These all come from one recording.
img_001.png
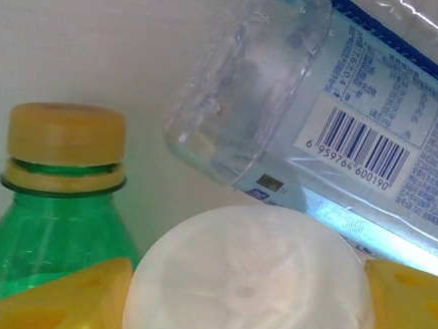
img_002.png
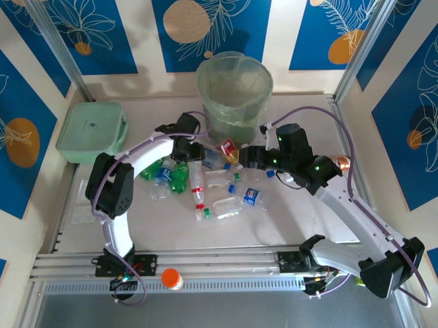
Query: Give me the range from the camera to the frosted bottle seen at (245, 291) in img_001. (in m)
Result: 0.084 meters
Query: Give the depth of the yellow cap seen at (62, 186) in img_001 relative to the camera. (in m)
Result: 0.102 meters
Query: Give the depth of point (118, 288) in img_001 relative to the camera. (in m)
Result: 0.085 meters
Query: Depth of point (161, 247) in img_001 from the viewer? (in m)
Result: 0.093 meters
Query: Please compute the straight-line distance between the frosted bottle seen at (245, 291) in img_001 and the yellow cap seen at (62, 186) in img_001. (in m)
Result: 0.052 meters
